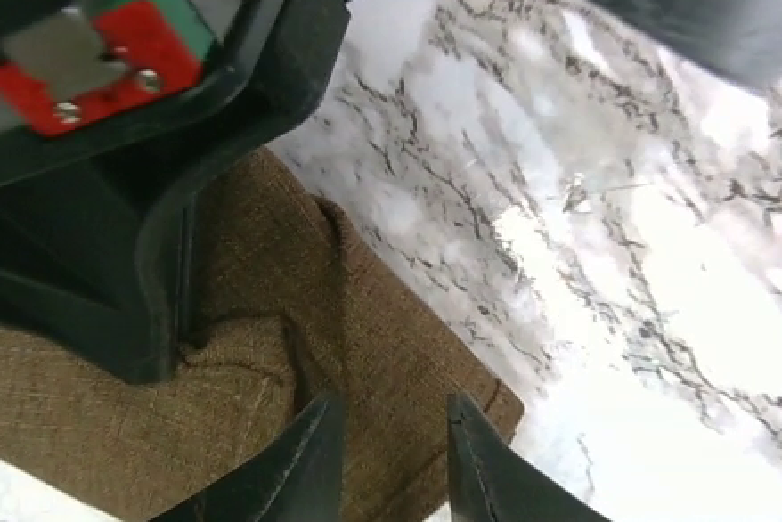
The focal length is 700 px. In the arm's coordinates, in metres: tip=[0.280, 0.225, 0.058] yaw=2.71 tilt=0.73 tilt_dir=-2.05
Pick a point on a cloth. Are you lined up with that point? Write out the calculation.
Cloth: pixel (303, 316)
Spot straight below the gripper: (393, 385)
Gap right in the image: about -0.022 m
Gap up in the image: about 0.016 m
Image right, in the arm's axes = (cos(yaw), sin(yaw)) = (cos(2.71), sin(2.71)) = (-0.908, 0.418)
Image up, in the arm's axes = (-sin(yaw), cos(yaw)) = (-0.418, -0.908)
Move = gap right * image right + gap up * image up = -0.022 * (-0.908, 0.418) + 0.016 * (-0.418, -0.908) = (0.013, -0.024) m
Target = tip + move = (0.280, 0.225) + (0.013, -0.024) = (0.293, 0.201) m
Length of the move = sqrt(0.013^2 + (-0.024)^2) = 0.027 m
Lined up (within 0.02 m)? 0.027 >= 0.02, so no
